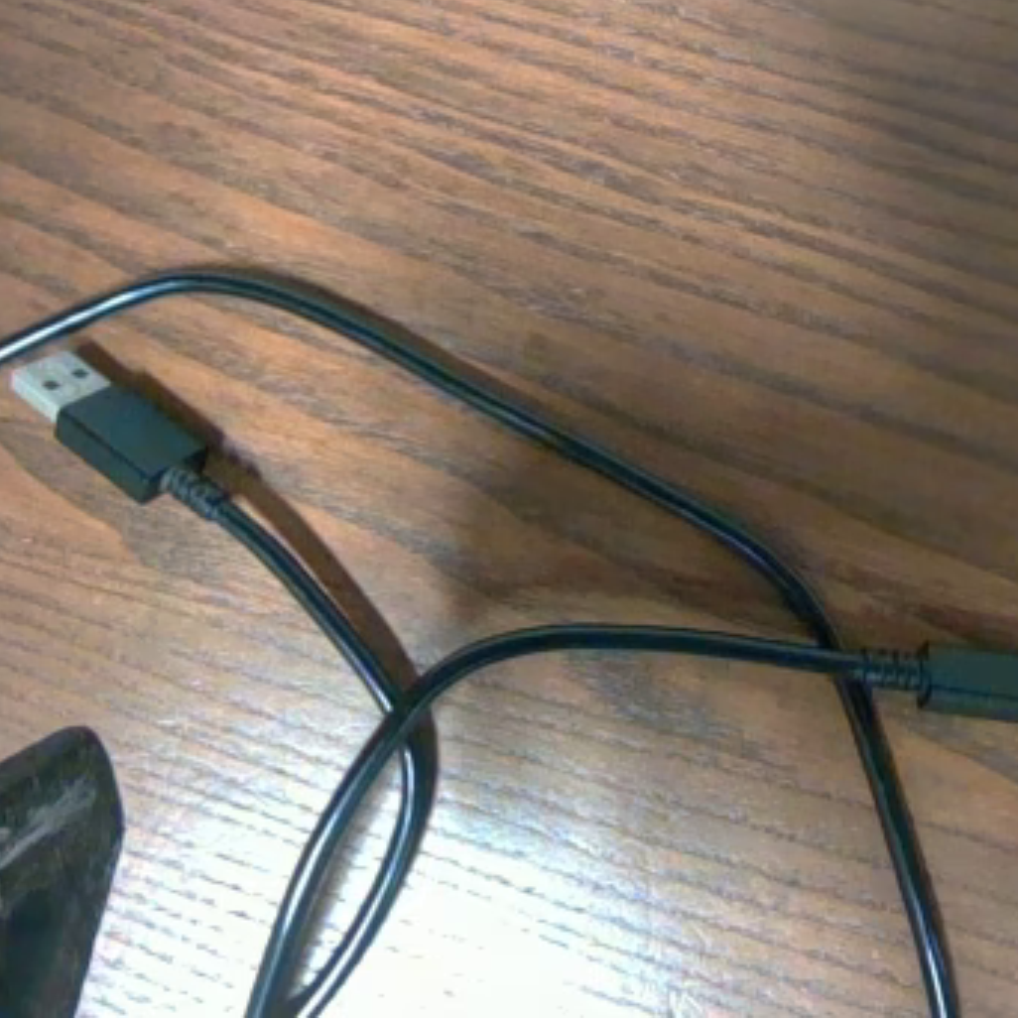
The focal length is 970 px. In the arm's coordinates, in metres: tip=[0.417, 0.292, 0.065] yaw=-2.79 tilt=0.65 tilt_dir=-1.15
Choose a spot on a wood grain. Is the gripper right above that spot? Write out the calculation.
Wood grain: pixel (1007, 245)
Spot straight below the gripper: (601, 774)
Gap right in the image ~ 0.073 m
Gap up in the image ~ 0.091 m
Image right, in the arm's axes = (cos(yaw), sin(yaw)) = (cos(-2.79), sin(-2.79)) = (-0.939, -0.344)
Image up, in the arm's axes = (-sin(yaw), cos(yaw)) = (0.344, -0.939)
Move = gap right * image right + gap up * image up = 0.073 * (-0.939, -0.344) + 0.091 * (0.344, -0.939) = (-0.037, -0.111) m
Target = tip + move = (0.417, 0.292) + (-0.037, -0.111) = (0.380, 0.181) m
Length of the move = sqrt((-0.037)**2 + (-0.111)**2) = 0.117 m
Lined up (within 0.02 m)? 0.117 >= 0.02, so no
